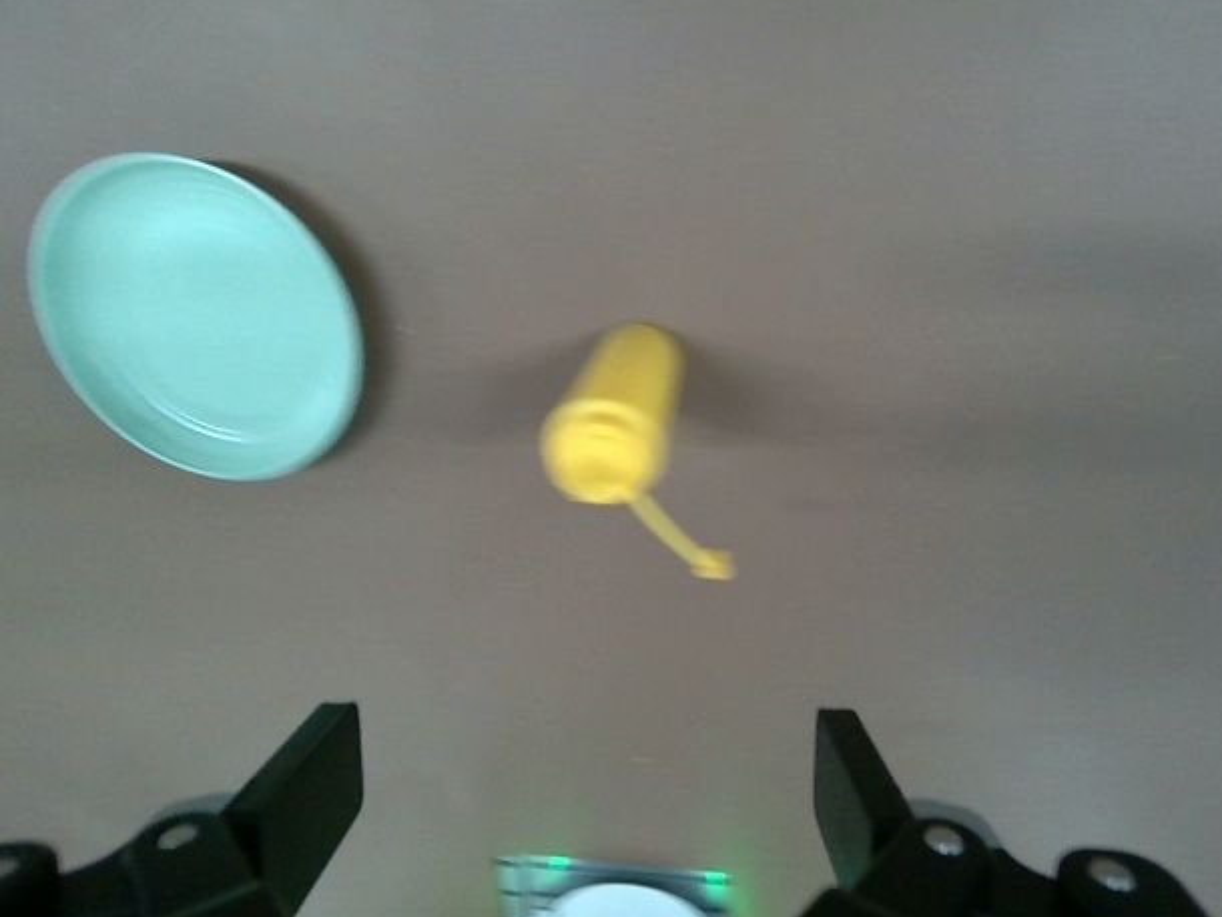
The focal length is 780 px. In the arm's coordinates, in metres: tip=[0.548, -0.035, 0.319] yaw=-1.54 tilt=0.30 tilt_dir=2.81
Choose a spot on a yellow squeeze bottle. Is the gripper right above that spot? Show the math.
Yellow squeeze bottle: pixel (604, 440)
Where the gripper would land: (680, 336)
Offset right in the image ≈ -0.023 m
Offset up in the image ≈ -0.006 m
Image right, in the arm's axes = (cos(yaw), sin(yaw)) = (cos(-1.54), sin(-1.54)) = (0.031, -1.000)
Image up, in the arm's axes = (-sin(yaw), cos(yaw)) = (1.000, 0.031)
Move = offset right × image right + offset up × image up = -0.023 × (0.031, -1.000) + (-0.006) × (1.000, 0.031) = (-0.007, 0.023) m
Goal = tip + move = (0.548, -0.035) + (-0.007, 0.023) = (0.541, -0.012) m
Distance to move = √((-0.007)² + 0.023²) = 0.024 m
Lined up (within 0.02 m)? 0.024 ≥ 0.02, so no
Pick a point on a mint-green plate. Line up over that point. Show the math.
Mint-green plate: pixel (197, 318)
Where the gripper would land: (680, 336)
Offset right in the image ≈ -0.299 m
Offset up in the image ≈ 0.008 m
Image right, in the arm's axes = (cos(yaw), sin(yaw)) = (cos(-1.54), sin(-1.54)) = (0.031, -1.000)
Image up, in the arm's axes = (-sin(yaw), cos(yaw)) = (1.000, 0.031)
Move = offset right × image right + offset up × image up = -0.299 × (0.031, -1.000) + 0.008 × (1.000, 0.031) = (-0.001, 0.299) m
Goal = tip + move = (0.548, -0.035) + (-0.001, 0.299) = (0.547, 0.264) m
Distance to move = √((-0.001)² + 0.299²) = 0.299 m
Lined up before moving (within 0.02 m)? 0.299 ≥ 0.02, so no
